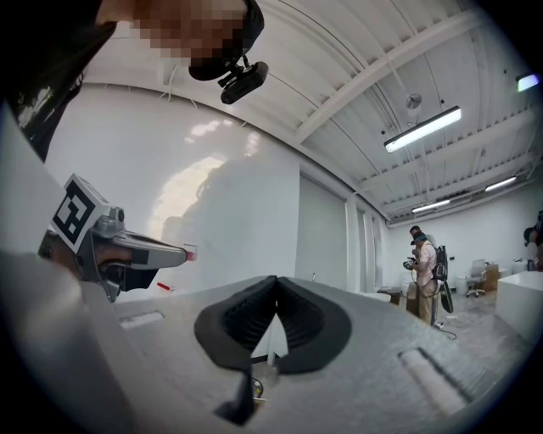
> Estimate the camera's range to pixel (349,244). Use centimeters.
Pixel (349,244) sits about 238.2 centimeters away.
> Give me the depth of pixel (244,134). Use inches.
About 57.2 inches.
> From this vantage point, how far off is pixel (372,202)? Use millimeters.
I'd estimate 2868 millimeters.
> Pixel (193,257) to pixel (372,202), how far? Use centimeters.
Roughly 378.7 centimeters.
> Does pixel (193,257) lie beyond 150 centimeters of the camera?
Nope
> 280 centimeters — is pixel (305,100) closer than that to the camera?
Yep
